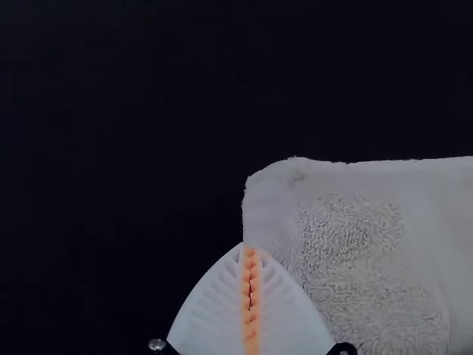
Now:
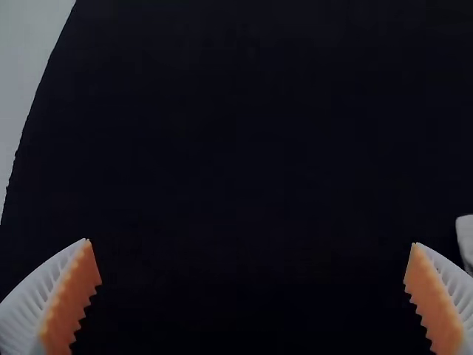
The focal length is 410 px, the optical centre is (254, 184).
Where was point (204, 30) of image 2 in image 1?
out of view
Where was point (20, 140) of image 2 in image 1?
out of view
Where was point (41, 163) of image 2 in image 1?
out of view
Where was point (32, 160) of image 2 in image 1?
out of view
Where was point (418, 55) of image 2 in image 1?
out of view
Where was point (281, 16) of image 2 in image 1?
out of view
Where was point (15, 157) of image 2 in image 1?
out of view
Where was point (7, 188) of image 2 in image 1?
out of view
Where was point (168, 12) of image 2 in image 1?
out of view
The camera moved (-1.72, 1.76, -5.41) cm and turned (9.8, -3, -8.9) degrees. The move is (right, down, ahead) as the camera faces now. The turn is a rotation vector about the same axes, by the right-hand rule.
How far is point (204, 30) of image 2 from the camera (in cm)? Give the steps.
In image 1: out of view, so can't triangulate
Estimated depth ≈ 37.6 cm
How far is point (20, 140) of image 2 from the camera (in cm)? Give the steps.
In image 1: out of view, so can't triangulate
Estimated depth ≈ 30.0 cm
